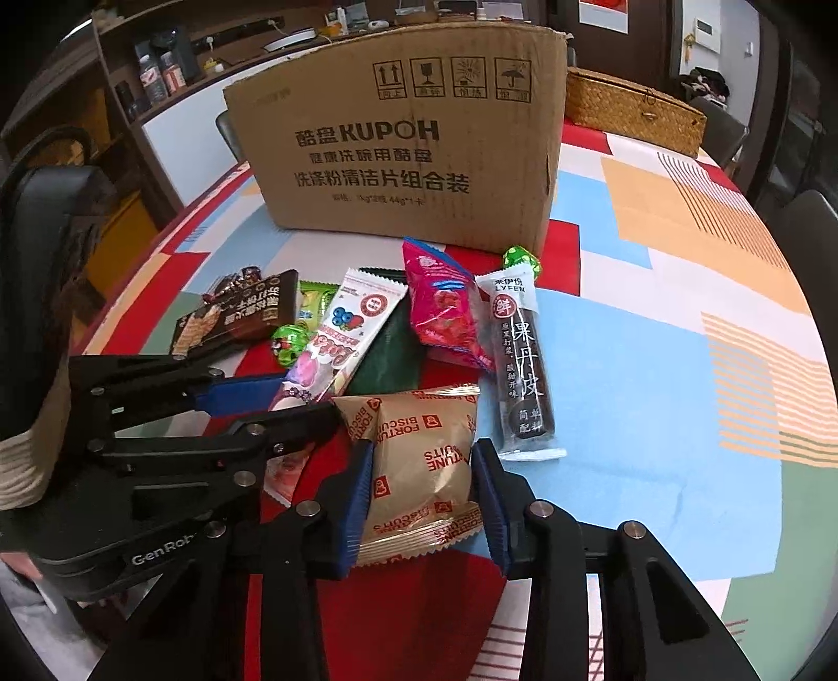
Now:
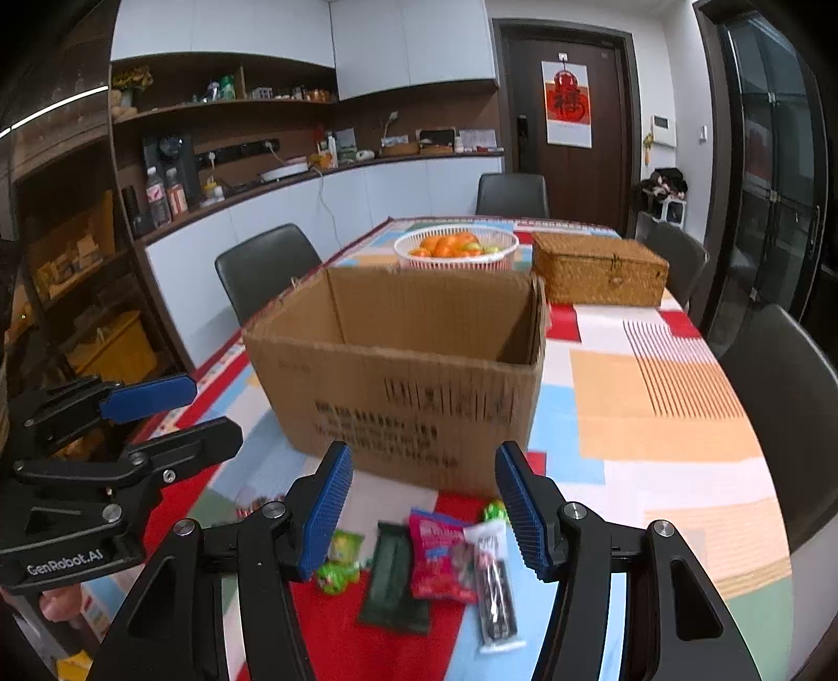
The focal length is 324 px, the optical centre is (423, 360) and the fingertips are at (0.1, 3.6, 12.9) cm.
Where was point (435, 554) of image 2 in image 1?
[442, 286]
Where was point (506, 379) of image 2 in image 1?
[517, 35]
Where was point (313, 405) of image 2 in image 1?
[294, 142]
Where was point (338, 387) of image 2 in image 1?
[320, 99]
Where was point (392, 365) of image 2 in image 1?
[380, 42]
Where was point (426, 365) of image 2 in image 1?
[420, 32]
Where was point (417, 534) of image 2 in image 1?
[416, 263]
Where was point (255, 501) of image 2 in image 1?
[227, 284]
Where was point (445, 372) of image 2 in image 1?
[442, 38]
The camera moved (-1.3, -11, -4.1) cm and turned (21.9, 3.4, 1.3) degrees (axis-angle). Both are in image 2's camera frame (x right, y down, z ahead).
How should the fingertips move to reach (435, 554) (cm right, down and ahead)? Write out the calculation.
Same point in image 1: (442, 286)
Lens distortion: too large to triangulate
Depth by eye ≈ 19.5 cm
Right of the camera ≈ 0.8 cm
Down from the camera ≈ 13.4 cm
Offset = (right, down, depth) - fingertips = (0.8, 13.4, 19.5) - (0.1, 3.6, 12.9) = (0.7, 9.8, 6.6) cm
Between the fingers? no
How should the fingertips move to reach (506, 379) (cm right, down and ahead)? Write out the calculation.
Same point in image 1: (517, 35)
Lens distortion: too large to triangulate
Depth by eye ≈ 17.0 cm
Right of the camera = (x - centre x) × depth / focal length = (506 - 423) × 17.0 / 324 = 4.4 cm
Down from the camera = (y - centre y) × depth / focal length = (379 - 360) × 17.0 / 324 = 1.0 cm
Offset = (right, down, depth) - fingertips = (4.4, 1.0, 17.0) - (0.1, 3.6, 12.9) = (4.3, -2.6, 4.1) cm
Between the fingers? no
